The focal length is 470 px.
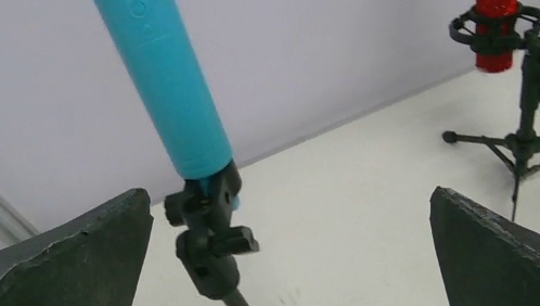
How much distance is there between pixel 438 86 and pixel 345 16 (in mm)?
190

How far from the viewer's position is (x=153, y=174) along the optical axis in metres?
0.687

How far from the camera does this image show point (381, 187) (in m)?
0.589

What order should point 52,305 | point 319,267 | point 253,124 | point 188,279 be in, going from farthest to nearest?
point 253,124, point 188,279, point 319,267, point 52,305

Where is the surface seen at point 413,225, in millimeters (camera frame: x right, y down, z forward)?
(166, 83, 537)

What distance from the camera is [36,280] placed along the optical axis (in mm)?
85

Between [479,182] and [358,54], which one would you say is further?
[358,54]

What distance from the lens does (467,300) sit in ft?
0.381

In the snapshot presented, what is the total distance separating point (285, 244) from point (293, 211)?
0.050m

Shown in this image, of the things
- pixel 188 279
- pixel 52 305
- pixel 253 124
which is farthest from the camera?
pixel 253 124

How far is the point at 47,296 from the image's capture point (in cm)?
8.8

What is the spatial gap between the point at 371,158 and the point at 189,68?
1.469 ft

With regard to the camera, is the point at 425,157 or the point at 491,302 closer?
the point at 491,302

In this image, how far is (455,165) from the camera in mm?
576

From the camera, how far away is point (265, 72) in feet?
2.081

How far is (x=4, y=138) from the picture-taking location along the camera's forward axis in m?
0.592

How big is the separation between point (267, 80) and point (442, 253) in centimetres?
52.6

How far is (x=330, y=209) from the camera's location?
23.12 inches

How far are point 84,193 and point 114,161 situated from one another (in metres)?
0.069

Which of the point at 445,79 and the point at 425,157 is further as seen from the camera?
the point at 445,79

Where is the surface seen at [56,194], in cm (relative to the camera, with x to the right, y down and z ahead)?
(-29.2, 5.7, 66.4)

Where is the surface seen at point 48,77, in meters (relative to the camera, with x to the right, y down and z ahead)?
(-0.258, -0.088, 0.560)

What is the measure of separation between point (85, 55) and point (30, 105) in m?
0.093
